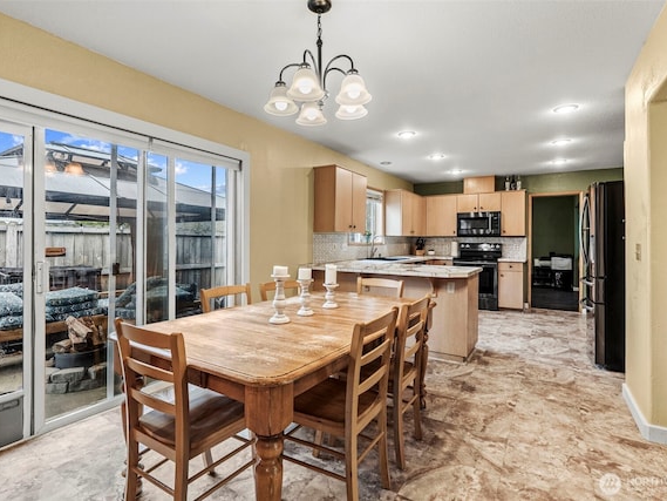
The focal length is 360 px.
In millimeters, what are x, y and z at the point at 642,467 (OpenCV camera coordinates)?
(1663, 1165, 1956)

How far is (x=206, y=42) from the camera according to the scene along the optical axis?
2.29 meters

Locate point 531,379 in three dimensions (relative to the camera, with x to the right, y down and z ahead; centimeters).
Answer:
(175, 114, 321)

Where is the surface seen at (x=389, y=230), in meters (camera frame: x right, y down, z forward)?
(1.01, -0.36, 6.55)

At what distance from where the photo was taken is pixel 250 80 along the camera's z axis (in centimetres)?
281

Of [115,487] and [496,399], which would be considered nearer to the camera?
[115,487]

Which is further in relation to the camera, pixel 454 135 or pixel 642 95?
pixel 454 135

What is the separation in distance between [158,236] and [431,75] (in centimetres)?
247

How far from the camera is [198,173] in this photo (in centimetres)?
325

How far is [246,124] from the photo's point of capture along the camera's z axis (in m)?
3.59

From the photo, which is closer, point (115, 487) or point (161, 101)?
point (115, 487)

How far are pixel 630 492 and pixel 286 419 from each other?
178 centimetres

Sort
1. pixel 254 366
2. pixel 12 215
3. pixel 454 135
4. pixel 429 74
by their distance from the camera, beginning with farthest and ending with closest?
1. pixel 454 135
2. pixel 429 74
3. pixel 12 215
4. pixel 254 366

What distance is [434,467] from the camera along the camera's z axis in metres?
1.95

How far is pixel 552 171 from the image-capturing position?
6.36m

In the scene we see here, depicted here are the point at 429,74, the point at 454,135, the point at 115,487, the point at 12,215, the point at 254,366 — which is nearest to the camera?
the point at 254,366

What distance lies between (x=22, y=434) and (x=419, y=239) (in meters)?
6.73

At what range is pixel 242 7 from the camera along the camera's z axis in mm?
1937

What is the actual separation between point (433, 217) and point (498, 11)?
17.8ft

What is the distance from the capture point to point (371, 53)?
7.85 ft

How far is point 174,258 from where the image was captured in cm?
300

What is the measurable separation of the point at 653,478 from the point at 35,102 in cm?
396

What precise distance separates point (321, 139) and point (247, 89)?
1590mm
